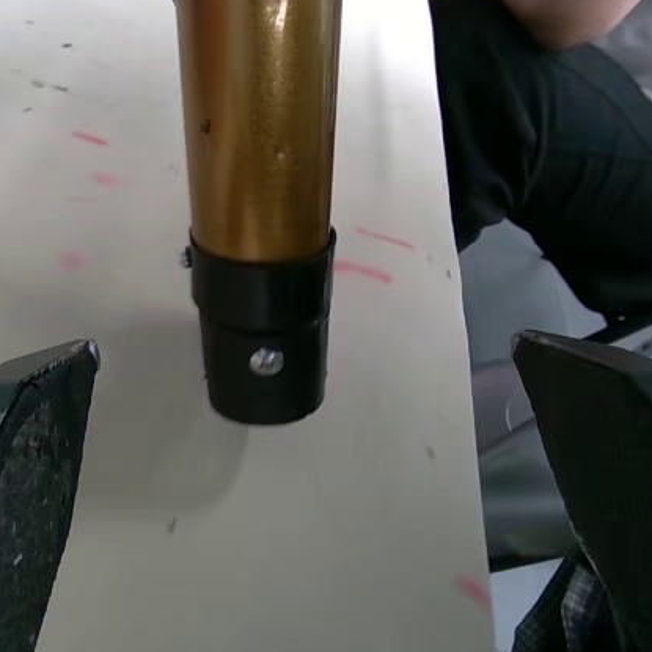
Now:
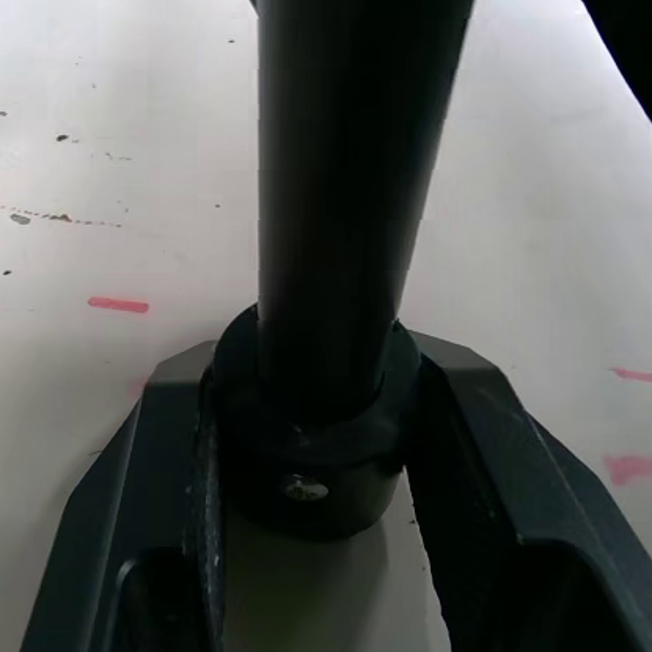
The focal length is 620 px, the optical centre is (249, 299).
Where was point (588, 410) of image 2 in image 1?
hidden
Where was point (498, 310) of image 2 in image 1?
hidden
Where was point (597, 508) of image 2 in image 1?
on the gripper
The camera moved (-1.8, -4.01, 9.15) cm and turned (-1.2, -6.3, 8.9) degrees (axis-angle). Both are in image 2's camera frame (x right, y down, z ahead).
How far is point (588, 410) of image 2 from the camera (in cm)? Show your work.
Match in image 1: hidden, so can't triangulate
Depth: about 11.0 cm
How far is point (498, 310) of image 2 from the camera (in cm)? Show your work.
Match in image 1: hidden, so can't triangulate
Depth: about 12.2 cm
